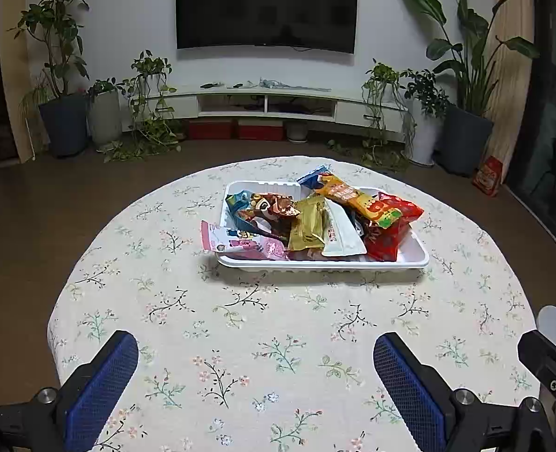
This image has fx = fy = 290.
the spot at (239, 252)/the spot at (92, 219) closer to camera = spot at (239, 252)
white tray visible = Yep
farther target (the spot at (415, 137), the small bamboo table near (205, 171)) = Not found
